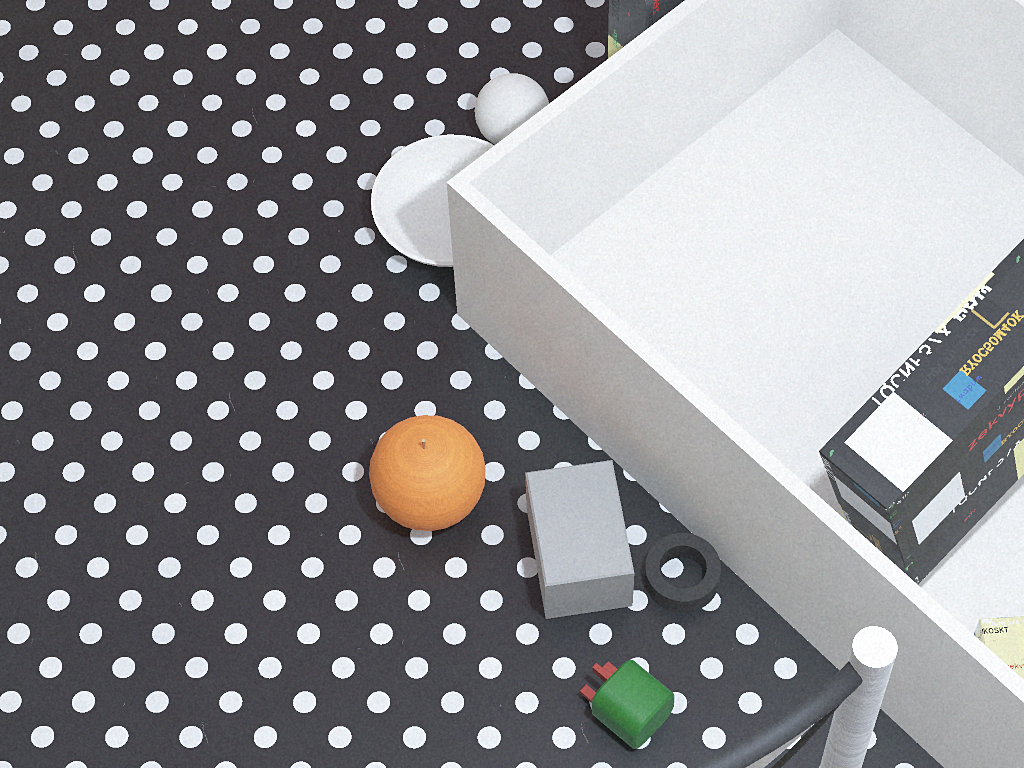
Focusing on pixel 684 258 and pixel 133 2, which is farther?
pixel 133 2

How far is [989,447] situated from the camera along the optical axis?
1458 mm

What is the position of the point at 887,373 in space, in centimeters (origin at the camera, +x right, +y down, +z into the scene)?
(26.9, -0.8, 166.2)

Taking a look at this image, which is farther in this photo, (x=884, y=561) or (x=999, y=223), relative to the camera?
(x=999, y=223)

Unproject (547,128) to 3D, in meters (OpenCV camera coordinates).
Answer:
(0.024, -0.174, 1.578)

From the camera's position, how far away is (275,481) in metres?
1.634

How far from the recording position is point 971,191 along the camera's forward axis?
5.701ft

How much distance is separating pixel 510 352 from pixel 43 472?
34.1cm

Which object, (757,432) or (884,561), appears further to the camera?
(757,432)

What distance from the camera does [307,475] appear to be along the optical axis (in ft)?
5.366

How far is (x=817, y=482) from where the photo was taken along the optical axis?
162.0cm

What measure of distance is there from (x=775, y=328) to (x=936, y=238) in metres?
0.145

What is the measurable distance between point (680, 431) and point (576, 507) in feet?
0.320

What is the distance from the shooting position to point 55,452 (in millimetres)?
1649

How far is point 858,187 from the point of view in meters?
1.742

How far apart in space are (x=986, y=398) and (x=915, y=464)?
5.9cm

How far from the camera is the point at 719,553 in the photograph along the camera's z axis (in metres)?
1.590
